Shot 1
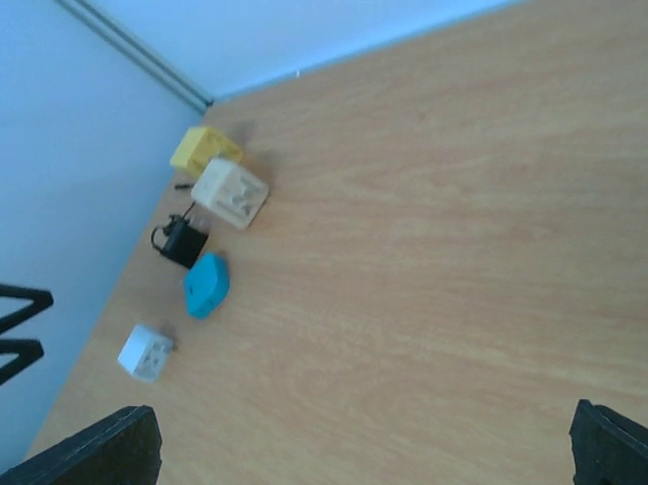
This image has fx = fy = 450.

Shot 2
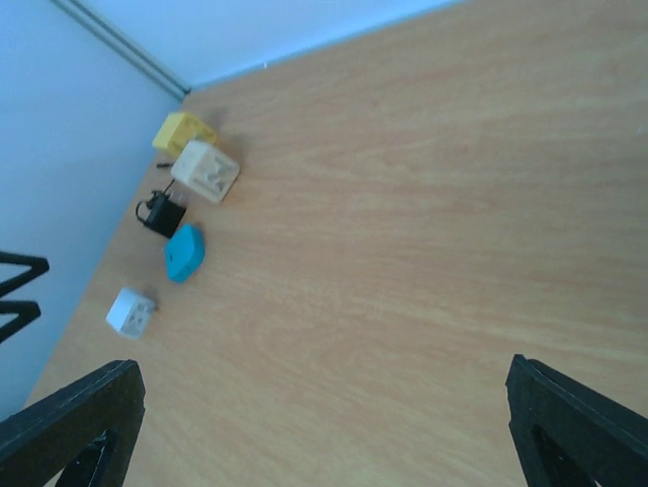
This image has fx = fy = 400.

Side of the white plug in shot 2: left.
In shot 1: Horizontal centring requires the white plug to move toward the right.
